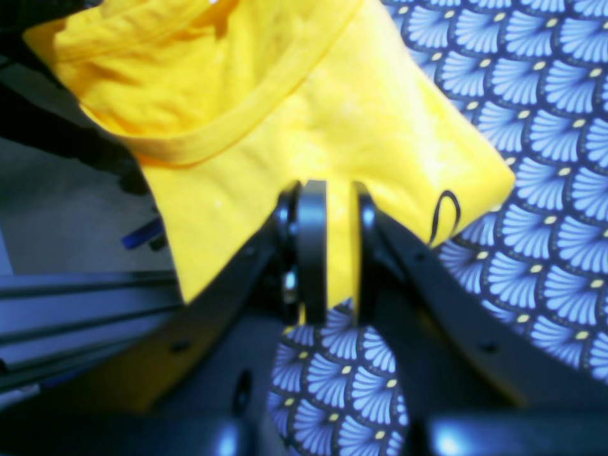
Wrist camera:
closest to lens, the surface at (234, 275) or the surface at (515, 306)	the surface at (234, 275)
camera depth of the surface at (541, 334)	167 mm
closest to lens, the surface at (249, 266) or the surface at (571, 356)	the surface at (249, 266)
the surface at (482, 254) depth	180 mm
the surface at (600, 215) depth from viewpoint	163 mm
